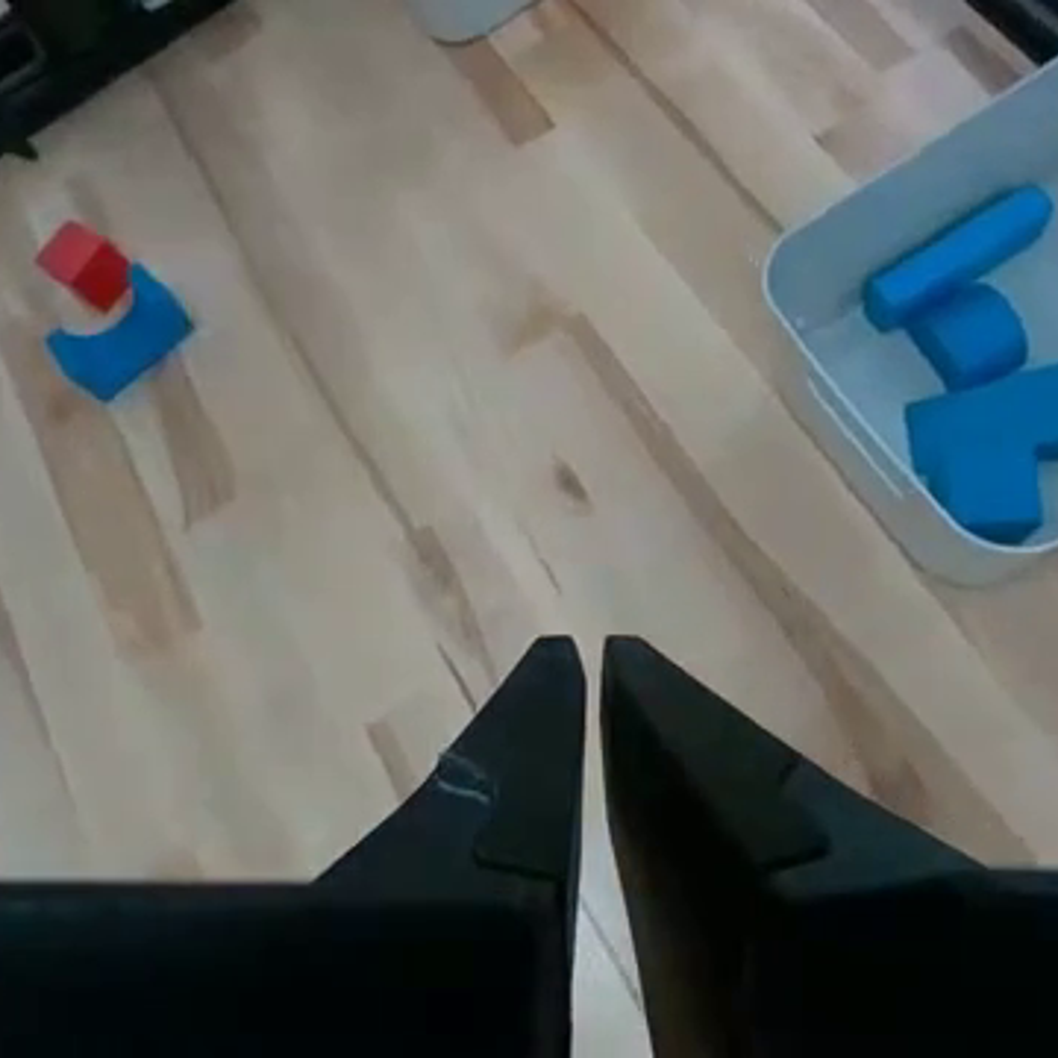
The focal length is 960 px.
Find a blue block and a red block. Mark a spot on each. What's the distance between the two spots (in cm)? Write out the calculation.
Blue block: pixel (1000, 230), depth ≈ 37.1 cm
Red block: pixel (80, 260), depth ≈ 47.1 cm
Difference across the image ≈ 40.6 cm
Depth difference = 47.1 - 37.1 = 10.0 cm
Straight-line distance = sqrt(difference across the image^2 + depth difference^2) = sqrt(40.6^2 + 10.0^2) = 41.8 cm
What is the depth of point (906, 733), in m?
0.351
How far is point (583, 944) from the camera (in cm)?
35.3
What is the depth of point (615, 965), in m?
0.349
